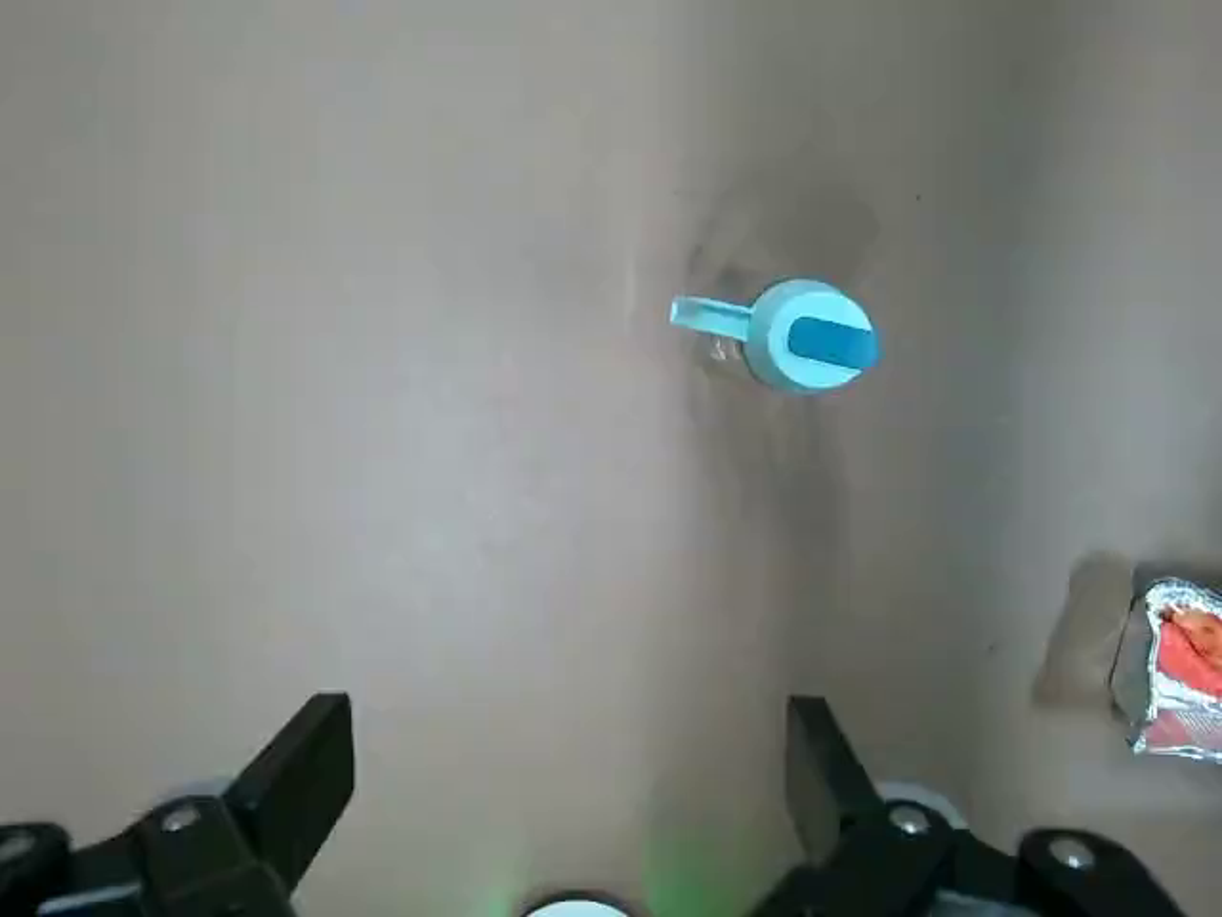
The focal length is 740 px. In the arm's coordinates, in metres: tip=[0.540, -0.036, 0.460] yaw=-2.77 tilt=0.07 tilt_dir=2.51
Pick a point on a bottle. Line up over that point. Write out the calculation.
Bottle: at (802, 341)
Where the gripper would land: (591, 424)
Offset right in the picture ≈ 0.118 m
Offset up in the picture ≈ 0.071 m
Picture right, in the arm's axes = (cos(yaw), sin(yaw)) = (cos(-2.77), sin(-2.77)) = (-0.932, -0.363)
Picture up, in the arm's axes = (-sin(yaw), cos(yaw)) = (0.363, -0.932)
Move = offset right × picture right + offset up × picture up = 0.118 × (-0.932, -0.363) + 0.071 × (0.363, -0.932) = (-0.084, -0.109) m
New position = tip + move = (0.540, -0.036) + (-0.084, -0.109) = (0.456, -0.145) m
Length of the move = √((-0.084)² + (-0.109)²) = 0.138 m
Lined up already (within 0.02 m)? 0.138 ≥ 0.02, so no
